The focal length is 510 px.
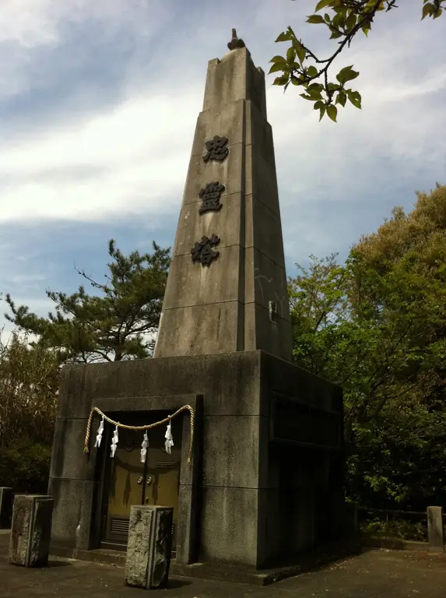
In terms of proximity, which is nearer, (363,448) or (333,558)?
(333,558)

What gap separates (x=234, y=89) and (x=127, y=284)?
1445 cm

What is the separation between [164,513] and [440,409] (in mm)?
12868

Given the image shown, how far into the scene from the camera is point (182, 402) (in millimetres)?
7793

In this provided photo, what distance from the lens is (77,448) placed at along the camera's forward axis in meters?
8.59

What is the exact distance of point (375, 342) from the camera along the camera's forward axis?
1318cm

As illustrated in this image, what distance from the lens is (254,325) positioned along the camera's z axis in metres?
8.59

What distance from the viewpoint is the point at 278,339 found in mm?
9352

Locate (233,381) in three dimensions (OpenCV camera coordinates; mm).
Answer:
(153, 1243, 7656)

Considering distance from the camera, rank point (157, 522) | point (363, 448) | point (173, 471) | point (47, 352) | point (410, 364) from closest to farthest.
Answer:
point (157, 522) → point (173, 471) → point (363, 448) → point (410, 364) → point (47, 352)

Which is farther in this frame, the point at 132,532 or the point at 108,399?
the point at 108,399

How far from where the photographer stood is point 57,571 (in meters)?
6.77

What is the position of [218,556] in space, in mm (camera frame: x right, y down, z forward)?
(-65, 3573, 7023)

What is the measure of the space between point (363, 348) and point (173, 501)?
7426mm

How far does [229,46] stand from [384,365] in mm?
8975

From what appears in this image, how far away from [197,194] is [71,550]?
6.61 m

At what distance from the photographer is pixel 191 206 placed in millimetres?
9969

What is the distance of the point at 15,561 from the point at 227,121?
8.44m

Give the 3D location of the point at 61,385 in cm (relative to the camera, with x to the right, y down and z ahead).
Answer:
(-295, 158, 923)

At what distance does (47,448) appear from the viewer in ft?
48.3

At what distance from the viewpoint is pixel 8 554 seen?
304 inches

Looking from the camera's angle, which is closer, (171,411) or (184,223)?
(171,411)

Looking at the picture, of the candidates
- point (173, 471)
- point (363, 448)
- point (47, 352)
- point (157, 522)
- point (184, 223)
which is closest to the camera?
point (157, 522)
